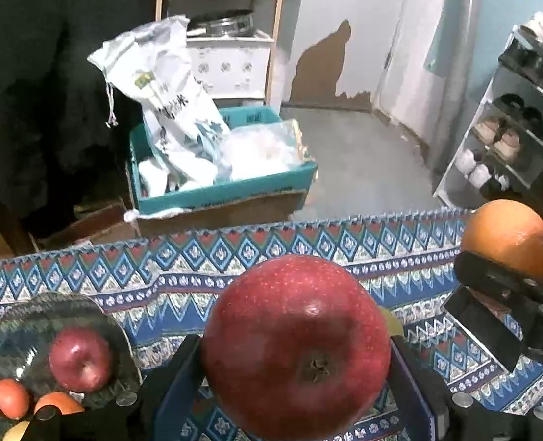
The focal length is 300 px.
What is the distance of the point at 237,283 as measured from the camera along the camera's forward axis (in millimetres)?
98

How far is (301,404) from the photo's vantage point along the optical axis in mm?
76

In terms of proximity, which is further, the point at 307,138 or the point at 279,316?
the point at 307,138

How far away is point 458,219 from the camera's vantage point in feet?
1.61

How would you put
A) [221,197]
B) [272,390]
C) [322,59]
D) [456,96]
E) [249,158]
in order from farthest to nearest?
1. [322,59]
2. [456,96]
3. [249,158]
4. [221,197]
5. [272,390]

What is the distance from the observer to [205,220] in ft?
1.82

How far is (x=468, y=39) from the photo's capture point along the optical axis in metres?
1.01

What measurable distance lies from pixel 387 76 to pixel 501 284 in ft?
6.26

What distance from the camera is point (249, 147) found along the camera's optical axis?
57.9 cm

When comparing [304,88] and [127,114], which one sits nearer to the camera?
[127,114]

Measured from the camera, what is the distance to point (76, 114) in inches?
19.14

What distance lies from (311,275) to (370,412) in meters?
0.27

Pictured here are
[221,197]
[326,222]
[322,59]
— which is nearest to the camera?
[326,222]

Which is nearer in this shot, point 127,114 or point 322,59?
point 127,114

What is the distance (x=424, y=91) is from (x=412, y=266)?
4.882 feet

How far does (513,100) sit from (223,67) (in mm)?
1057

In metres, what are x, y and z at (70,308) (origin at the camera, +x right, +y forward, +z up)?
(-0.230, 0.274, -0.090)

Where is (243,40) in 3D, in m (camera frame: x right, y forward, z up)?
(-0.072, 0.623, 0.430)

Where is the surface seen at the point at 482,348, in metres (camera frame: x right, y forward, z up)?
(0.303, 0.324, -0.175)

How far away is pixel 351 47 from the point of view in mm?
1487

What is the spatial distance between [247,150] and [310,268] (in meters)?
0.51

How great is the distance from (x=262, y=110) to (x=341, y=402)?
739mm

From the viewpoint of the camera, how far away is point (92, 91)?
456 mm
